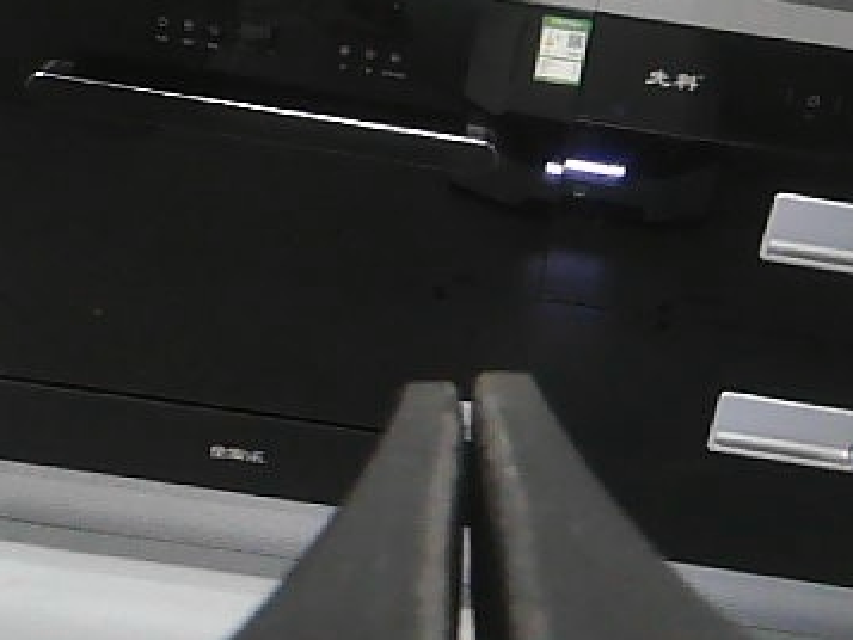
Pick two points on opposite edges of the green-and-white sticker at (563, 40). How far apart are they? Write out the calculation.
Real size ≈ 6.2 cm
Edges: (557, 82), (567, 18)
Apparent size = sqrt((567 - 557)^2 + (82 - 18)^2) = 65 px
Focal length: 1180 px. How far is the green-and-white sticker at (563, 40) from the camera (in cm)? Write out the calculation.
Distance = focal length * real size / apparent size = 1180 * 6.2 / 65 = 112.6 cm
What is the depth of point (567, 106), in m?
1.14
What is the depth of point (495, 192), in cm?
118.0
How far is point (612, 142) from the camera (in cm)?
115.5
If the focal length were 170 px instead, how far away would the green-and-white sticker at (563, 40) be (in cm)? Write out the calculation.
Distance = focal length * real size / apparent size = 170 * 6.2 / 65 = 16.2 cm
